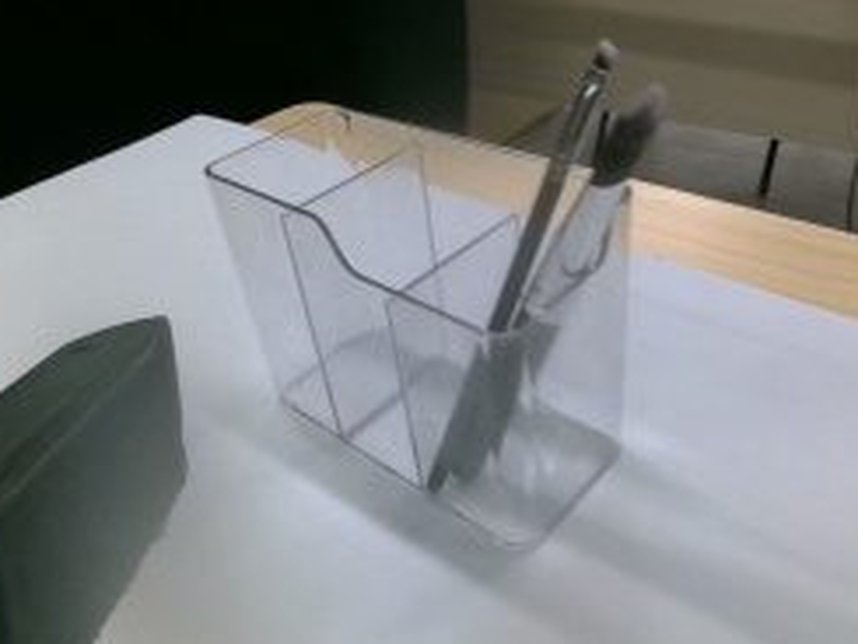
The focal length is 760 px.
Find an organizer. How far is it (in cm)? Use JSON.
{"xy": [369, 204], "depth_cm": 24.8}
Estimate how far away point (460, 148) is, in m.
0.245
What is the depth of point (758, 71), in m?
1.362
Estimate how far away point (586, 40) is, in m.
1.532
